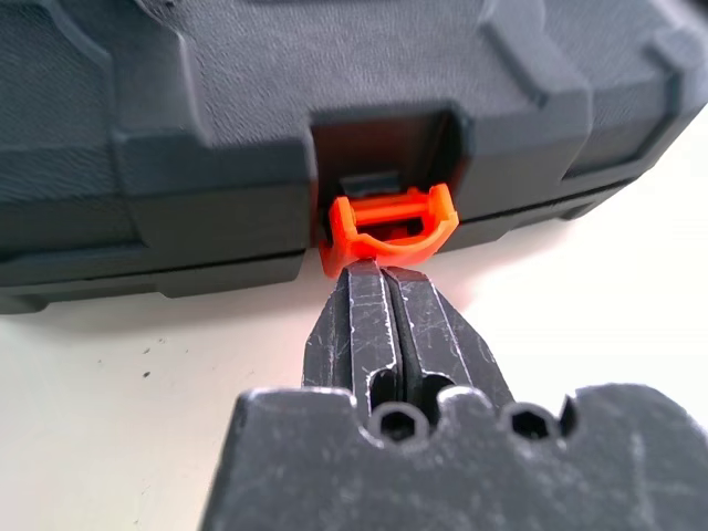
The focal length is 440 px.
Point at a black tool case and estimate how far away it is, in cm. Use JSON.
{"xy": [183, 138], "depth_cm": 8.3}
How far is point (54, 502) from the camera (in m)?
0.104
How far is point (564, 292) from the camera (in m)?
0.158
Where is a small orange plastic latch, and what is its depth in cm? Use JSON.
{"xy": [399, 229], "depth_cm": 10.3}
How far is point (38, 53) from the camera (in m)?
0.086
